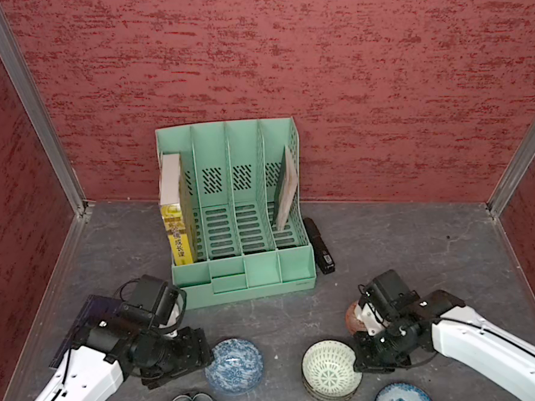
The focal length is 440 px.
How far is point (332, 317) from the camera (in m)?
1.004
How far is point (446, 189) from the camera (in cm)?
123.5
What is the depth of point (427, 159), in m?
1.158
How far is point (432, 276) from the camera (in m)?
1.087
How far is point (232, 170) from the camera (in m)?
1.147
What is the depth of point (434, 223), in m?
1.196
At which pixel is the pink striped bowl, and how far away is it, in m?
(344, 398), 0.820 m
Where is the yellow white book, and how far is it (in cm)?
(170, 165), 93.3 cm
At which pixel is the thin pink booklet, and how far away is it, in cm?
(291, 174), 104.0 cm
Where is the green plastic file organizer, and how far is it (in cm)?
(241, 197), 122.4 cm
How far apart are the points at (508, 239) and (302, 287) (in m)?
0.631
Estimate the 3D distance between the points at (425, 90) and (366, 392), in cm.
68.1
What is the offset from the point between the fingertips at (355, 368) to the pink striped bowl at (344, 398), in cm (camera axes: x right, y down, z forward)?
-2.5, 4.8, -3.0
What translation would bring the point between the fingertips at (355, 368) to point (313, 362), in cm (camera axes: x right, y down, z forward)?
-7.9, -0.6, 2.3
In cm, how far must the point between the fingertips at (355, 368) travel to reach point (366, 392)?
8.3
